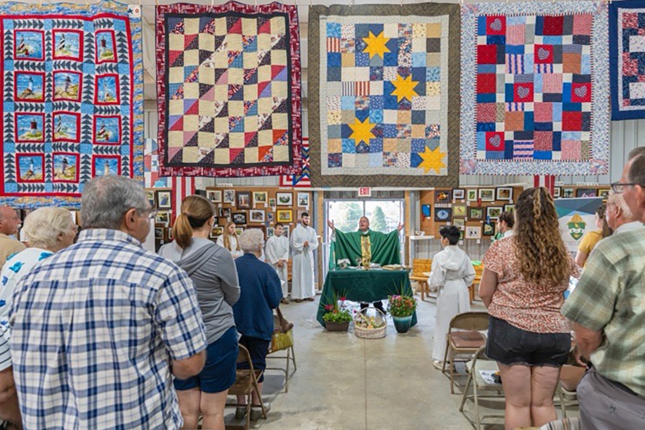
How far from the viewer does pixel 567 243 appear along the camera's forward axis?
16.7 ft

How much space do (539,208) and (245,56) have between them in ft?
6.67

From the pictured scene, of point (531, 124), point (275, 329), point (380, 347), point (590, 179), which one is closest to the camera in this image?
point (531, 124)

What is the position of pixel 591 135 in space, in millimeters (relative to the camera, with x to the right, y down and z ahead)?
(1719, -505, 2391)

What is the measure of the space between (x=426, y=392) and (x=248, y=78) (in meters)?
3.17

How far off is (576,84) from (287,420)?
3.29 metres

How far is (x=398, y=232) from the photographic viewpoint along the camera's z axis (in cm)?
765

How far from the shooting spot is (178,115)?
2699 millimetres

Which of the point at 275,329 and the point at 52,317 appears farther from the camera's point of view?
the point at 275,329

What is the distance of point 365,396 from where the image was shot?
3.67 metres

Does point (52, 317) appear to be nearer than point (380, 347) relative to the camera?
Yes

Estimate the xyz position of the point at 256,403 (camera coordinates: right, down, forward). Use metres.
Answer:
(-0.57, 1.67, 3.50)

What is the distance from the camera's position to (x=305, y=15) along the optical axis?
16.2 feet

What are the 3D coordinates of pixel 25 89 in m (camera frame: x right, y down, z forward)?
(-1.85, -0.78, 2.74)

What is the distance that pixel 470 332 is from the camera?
13.1ft

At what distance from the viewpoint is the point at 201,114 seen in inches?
106

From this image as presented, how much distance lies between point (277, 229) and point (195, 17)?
19.5ft

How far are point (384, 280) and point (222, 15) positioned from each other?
4525 mm

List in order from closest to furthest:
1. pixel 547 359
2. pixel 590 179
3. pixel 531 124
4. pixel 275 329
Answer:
pixel 547 359
pixel 531 124
pixel 275 329
pixel 590 179

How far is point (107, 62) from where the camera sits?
2740 mm

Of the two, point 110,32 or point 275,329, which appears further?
point 275,329

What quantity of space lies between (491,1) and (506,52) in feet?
8.06

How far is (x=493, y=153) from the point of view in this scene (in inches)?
97.5
